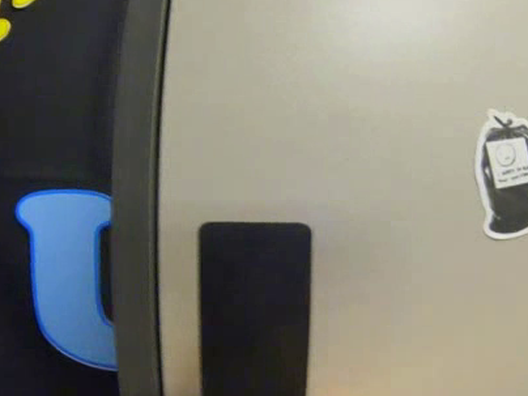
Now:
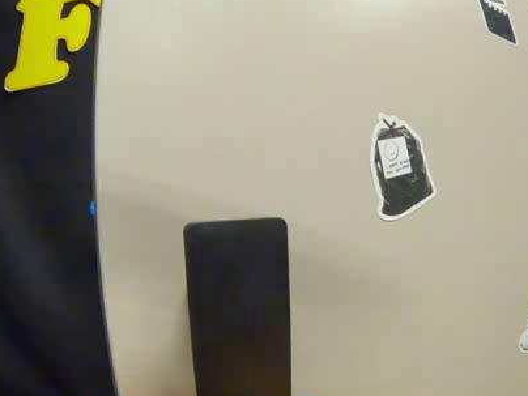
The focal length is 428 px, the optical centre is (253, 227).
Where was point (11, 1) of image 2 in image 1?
out of view
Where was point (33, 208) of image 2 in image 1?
out of view
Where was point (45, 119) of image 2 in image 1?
out of view
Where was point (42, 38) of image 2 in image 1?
out of view
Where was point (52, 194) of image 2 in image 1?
out of view
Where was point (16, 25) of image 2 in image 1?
out of view
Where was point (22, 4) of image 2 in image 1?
out of view
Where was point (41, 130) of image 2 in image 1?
out of view
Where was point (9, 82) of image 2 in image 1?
out of view
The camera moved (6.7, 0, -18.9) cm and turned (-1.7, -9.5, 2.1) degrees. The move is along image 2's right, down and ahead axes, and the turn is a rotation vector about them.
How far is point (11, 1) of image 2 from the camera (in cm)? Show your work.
In image 1: out of view, so can't triangulate
Depth ≈ 83.0 cm
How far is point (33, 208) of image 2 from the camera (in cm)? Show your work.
In image 1: out of view, so can't triangulate
Depth ≈ 82.9 cm
